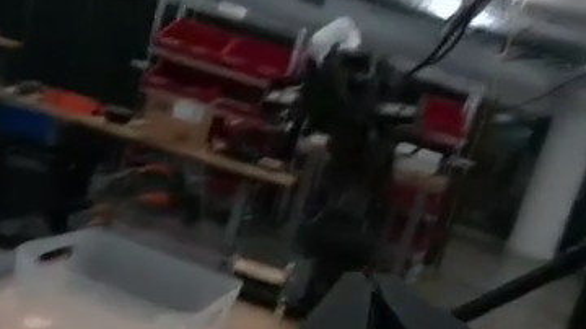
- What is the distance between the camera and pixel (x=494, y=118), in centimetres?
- 486.6 centimetres.
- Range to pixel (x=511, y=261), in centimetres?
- 472.4 centimetres.
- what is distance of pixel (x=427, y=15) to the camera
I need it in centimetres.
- 468.6 centimetres.
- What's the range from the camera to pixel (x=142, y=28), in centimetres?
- 449.0 centimetres.
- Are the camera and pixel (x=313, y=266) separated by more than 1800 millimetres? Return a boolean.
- False
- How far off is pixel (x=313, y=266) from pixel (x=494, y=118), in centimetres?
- 455.3 centimetres.
